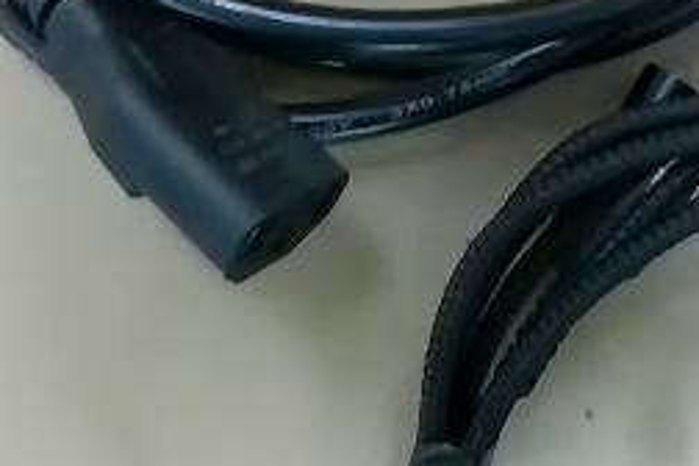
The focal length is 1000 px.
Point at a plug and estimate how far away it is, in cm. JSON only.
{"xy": [181, 137], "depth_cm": 12.4}
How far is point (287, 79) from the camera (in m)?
0.152
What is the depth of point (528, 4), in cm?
14.2
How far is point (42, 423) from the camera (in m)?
0.168
